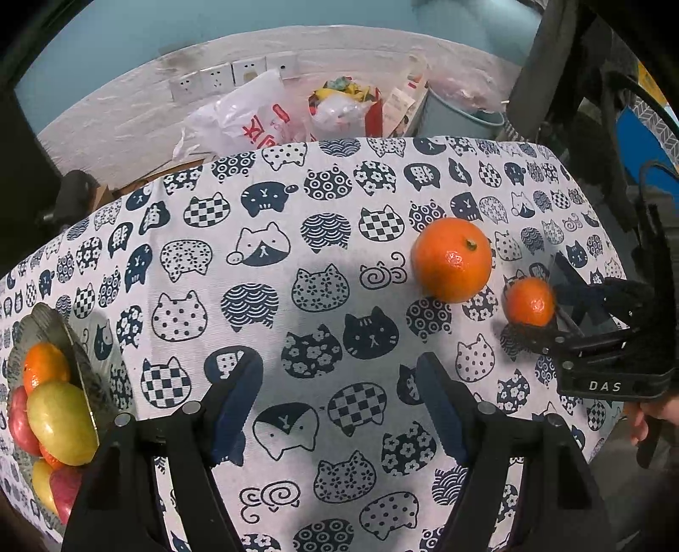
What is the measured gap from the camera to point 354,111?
1.490 feet

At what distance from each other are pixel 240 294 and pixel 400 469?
0.168 m

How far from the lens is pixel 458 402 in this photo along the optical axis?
2.96 inches

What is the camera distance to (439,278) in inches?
6.63

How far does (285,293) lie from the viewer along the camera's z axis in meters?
0.184

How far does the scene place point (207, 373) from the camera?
0.147 m

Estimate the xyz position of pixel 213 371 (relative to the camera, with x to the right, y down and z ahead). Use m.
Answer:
(-0.080, 0.054, 0.149)

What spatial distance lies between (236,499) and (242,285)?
150 millimetres

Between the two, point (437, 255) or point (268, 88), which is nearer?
point (437, 255)

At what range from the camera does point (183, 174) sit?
195 mm

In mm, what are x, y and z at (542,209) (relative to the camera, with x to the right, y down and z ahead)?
(276, -103, 259)

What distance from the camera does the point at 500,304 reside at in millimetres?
207

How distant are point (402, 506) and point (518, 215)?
0.318 m

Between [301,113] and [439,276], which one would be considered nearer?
[439,276]

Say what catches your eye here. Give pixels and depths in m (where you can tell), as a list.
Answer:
- yellow-green fruit (62, 423)
- metal bowl (81, 357)
- white plastic bag (251, 119): 0.476 m
- grey bin (458, 115): 0.500 m

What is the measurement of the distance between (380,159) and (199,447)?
25.7 centimetres

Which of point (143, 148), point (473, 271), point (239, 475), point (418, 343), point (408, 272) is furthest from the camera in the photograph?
point (143, 148)

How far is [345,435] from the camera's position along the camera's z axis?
153 mm
